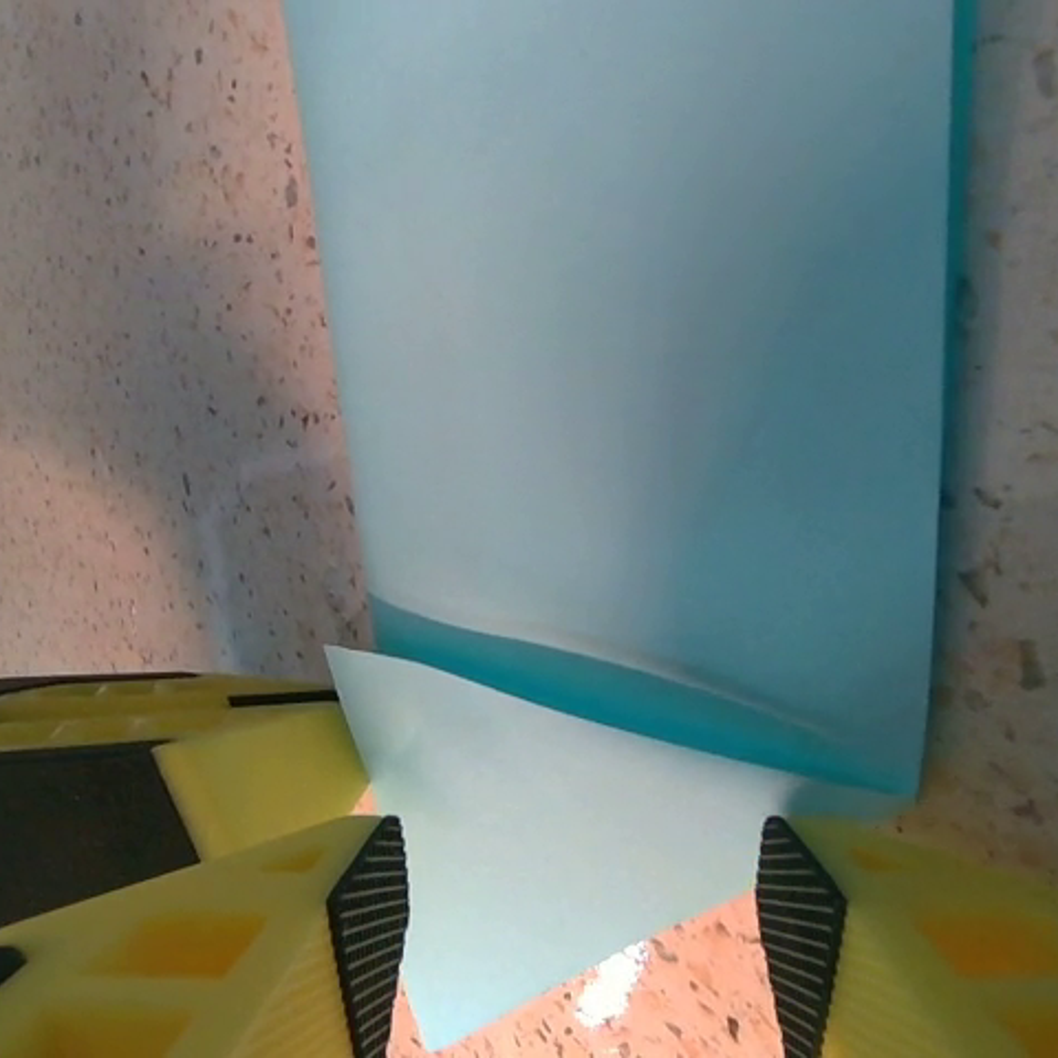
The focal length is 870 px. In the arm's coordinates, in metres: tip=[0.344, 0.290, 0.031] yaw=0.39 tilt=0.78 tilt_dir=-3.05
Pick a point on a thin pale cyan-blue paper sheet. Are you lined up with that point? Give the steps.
Thin pale cyan-blue paper sheet: at (638, 236)
Going straight down, the gripper lands at: (701, 781)
Offset right in the image ≈ -0.010 m
Offset up in the image ≈ 0.065 m
Image right, in the arm's axes = (cos(yaw), sin(yaw)) = (cos(0.39), sin(0.39)) = (0.925, 0.380)
Image up, in the arm's axes = (-sin(yaw), cos(yaw)) = (-0.380, 0.925)
Move = offset right * image right + offset up * image up = -0.010 * (0.925, 0.380) + 0.065 * (-0.380, 0.925) = (-0.034, 0.056) m
Goal = tip + move = (0.344, 0.290) + (-0.034, 0.056) = (0.310, 0.346) m
Length of the move = sqrt((-0.034)^2 + 0.056^2) = 0.066 m
Lined up (within 0.02 m)? 0.066 >= 0.02, so no
